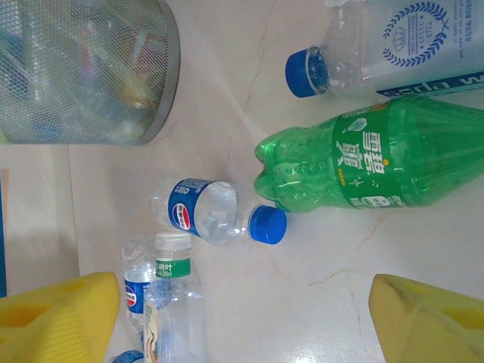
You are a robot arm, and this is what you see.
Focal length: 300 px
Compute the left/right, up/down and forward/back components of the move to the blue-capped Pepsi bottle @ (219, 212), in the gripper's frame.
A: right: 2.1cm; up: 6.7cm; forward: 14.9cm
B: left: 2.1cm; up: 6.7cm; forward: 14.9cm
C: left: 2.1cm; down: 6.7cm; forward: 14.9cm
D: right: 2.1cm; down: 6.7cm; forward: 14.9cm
C: left: 2.1cm; down: 6.7cm; forward: 14.9cm
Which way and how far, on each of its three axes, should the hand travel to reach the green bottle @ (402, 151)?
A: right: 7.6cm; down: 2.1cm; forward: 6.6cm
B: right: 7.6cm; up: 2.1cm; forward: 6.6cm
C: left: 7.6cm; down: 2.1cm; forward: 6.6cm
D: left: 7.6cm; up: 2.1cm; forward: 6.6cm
B: right: 7.6cm; up: 2.1cm; forward: 6.6cm
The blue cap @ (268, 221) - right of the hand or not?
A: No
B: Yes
B: Yes
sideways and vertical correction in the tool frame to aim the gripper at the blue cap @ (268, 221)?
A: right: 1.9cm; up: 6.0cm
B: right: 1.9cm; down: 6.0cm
B: right: 1.9cm; down: 6.0cm
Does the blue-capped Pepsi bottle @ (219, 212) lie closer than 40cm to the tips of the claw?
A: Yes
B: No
A: Yes
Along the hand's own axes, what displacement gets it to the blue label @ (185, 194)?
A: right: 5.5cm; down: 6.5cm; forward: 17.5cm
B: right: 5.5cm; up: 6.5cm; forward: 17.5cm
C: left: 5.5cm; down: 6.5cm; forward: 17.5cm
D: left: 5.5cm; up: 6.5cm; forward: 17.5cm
C: left: 5.5cm; down: 6.5cm; forward: 17.5cm
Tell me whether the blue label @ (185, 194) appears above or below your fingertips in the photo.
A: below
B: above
B: above
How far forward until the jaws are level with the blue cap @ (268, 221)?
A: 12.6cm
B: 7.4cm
A: 12.6cm
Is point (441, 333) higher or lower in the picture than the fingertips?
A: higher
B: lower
B: lower
